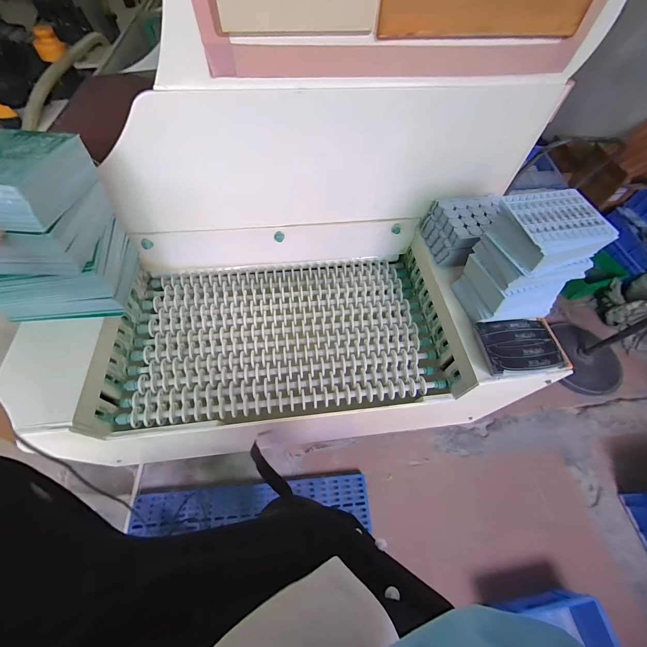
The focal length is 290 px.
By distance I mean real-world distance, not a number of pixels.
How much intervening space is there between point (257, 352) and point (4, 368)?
435mm

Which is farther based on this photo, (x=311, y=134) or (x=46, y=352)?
(x=311, y=134)

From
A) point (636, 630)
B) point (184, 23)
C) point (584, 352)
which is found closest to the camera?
point (184, 23)

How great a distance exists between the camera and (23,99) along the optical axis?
0.670 metres

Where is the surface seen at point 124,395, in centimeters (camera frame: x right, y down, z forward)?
(-41.8, 15.1, 61.4)

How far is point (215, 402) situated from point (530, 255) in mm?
619

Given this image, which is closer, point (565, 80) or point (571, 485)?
point (565, 80)

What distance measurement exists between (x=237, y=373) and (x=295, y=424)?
82.4 centimetres

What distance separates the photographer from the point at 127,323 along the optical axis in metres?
0.655

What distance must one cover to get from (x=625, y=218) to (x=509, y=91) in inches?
66.88

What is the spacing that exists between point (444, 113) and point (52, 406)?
2.852 feet

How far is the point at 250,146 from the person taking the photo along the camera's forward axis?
2.106 feet

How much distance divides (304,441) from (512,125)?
4.310 feet

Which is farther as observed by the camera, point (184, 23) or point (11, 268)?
point (11, 268)

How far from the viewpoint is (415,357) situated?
2.176ft

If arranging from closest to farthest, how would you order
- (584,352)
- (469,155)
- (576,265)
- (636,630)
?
(576,265) → (469,155) → (636,630) → (584,352)

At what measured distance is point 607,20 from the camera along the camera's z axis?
17.37 inches

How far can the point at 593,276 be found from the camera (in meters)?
1.517

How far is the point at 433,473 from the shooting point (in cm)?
133.3

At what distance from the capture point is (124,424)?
57.4cm

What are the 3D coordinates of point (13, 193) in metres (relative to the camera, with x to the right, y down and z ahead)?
(-0.360, -0.151, 0.338)

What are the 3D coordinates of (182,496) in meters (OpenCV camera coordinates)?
(-0.610, 0.746, 1.260)

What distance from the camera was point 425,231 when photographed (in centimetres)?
71.0
